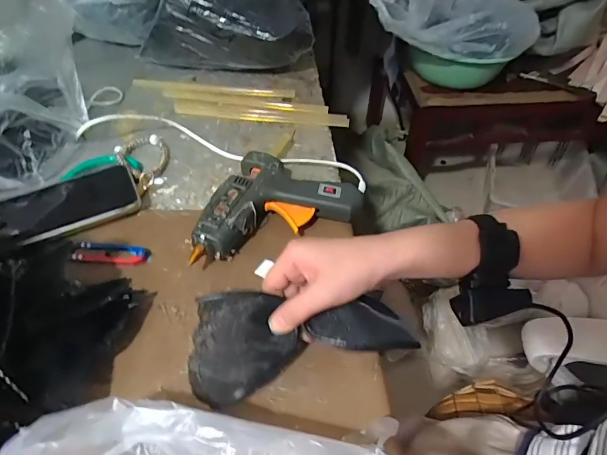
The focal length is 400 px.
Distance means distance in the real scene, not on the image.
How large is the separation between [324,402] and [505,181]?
5.336 feet

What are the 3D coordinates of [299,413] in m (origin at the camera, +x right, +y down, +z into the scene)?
(-0.003, 0.162, 0.342)

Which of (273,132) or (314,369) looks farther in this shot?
(273,132)

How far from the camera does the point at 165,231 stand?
0.475 meters

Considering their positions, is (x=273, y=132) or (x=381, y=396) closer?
(x=381, y=396)

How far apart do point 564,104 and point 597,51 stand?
228 mm

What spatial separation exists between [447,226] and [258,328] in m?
0.193

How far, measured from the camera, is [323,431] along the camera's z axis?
334 mm

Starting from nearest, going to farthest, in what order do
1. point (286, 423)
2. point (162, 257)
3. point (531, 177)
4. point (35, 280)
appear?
point (286, 423)
point (35, 280)
point (162, 257)
point (531, 177)

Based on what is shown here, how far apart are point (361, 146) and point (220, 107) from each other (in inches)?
28.70

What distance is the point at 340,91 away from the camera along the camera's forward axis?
5.027 feet

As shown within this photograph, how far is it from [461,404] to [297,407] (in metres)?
0.359

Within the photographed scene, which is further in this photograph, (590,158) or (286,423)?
(590,158)

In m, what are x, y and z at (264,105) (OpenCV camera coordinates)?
(-0.063, -0.196, 0.651)

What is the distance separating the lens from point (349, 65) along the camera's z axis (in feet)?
4.573

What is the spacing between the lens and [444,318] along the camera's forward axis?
3.522ft

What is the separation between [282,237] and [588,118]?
1222mm

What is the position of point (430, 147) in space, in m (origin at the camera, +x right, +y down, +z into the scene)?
(0.414, -0.261, 1.292)

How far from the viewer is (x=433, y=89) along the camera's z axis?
3.634ft

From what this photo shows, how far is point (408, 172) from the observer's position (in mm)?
1259

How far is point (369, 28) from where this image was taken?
1.198 m

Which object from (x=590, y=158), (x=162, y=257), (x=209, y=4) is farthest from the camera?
(x=590, y=158)

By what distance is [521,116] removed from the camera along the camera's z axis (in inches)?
46.90
